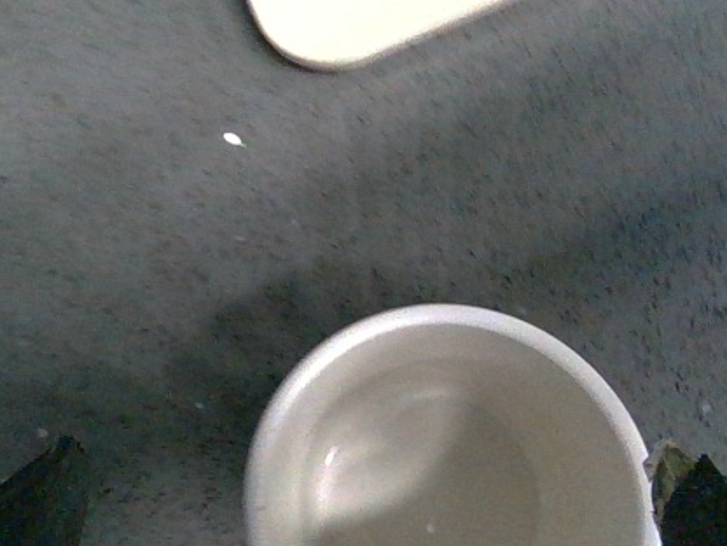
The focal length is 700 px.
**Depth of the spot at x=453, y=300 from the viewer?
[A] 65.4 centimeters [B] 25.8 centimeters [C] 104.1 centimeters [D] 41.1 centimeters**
[B]

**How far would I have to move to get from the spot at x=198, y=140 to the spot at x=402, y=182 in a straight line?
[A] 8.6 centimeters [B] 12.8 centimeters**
[A]

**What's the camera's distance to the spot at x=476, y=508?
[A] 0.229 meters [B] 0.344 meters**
[A]

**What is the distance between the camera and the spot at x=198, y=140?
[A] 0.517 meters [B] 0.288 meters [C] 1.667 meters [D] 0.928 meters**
[B]

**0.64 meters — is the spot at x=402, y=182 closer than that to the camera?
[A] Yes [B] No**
[A]

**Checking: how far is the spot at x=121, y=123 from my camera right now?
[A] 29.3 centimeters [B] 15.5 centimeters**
[A]

